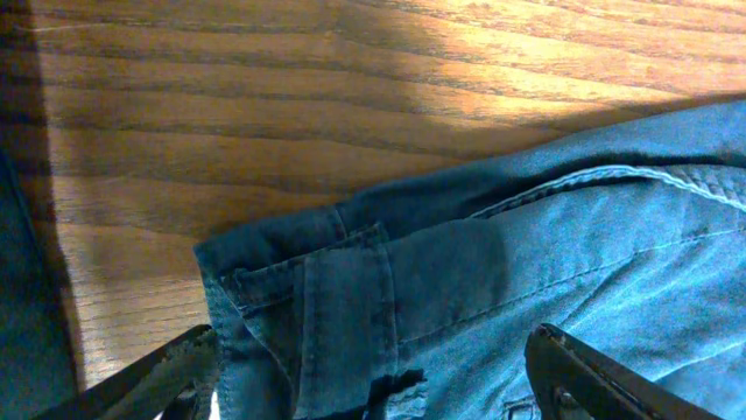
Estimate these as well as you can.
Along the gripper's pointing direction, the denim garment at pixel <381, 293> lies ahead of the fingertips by 21 mm.
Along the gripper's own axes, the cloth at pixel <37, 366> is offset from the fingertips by 89 mm to the left, 9 mm down and 0 mm forward.
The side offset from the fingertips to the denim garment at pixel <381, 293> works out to 2 mm to the right.
